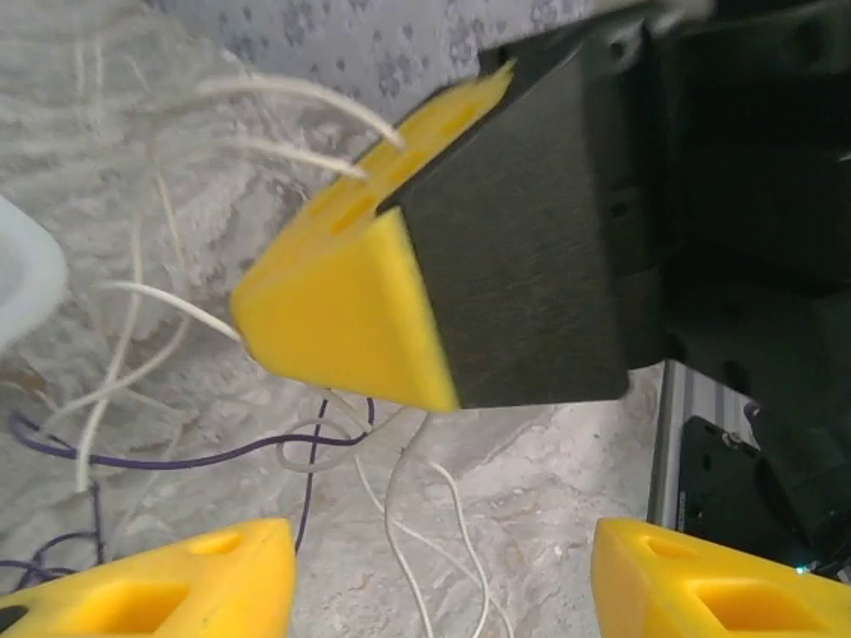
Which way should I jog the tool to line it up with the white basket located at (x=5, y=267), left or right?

left

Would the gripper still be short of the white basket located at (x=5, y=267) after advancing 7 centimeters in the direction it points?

Yes.

